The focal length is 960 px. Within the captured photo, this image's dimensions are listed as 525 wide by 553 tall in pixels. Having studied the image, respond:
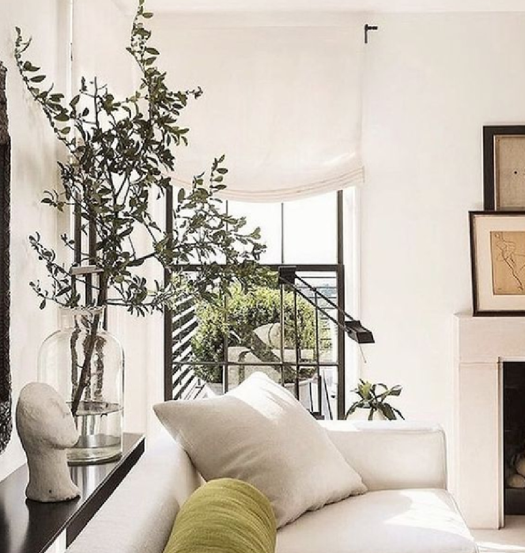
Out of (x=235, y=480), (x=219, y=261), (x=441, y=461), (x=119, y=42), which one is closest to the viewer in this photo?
(x=235, y=480)

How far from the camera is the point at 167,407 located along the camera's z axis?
290cm

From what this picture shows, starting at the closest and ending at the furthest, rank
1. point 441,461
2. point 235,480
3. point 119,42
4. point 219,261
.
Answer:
1. point 235,480
2. point 441,461
3. point 119,42
4. point 219,261

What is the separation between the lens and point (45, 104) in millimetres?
3074

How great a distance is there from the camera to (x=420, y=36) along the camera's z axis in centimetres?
484

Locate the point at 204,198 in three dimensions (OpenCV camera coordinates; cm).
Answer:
(-19, -26, 326)

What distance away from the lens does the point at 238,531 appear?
1892mm

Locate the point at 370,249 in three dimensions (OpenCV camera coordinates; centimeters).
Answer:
(55, -13, 488)

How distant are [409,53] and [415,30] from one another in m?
0.11

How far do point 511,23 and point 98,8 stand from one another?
211 centimetres

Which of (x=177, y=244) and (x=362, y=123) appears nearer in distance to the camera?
(x=177, y=244)

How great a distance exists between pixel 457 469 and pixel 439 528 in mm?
1932

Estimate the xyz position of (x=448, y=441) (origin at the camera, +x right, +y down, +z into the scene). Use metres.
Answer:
(0.93, 0.83, 4.83)

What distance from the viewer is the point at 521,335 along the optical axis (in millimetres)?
4595

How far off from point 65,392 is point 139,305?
0.37 m

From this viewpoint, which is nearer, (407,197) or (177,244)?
(177,244)

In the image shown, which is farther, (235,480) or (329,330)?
(329,330)

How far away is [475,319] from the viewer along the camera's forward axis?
461 centimetres

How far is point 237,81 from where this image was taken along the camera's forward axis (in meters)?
4.80

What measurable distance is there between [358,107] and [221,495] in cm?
304

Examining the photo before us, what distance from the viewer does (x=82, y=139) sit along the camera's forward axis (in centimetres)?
357

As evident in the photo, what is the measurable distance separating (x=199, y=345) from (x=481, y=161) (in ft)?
5.64

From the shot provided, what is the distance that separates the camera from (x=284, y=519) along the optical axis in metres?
2.85
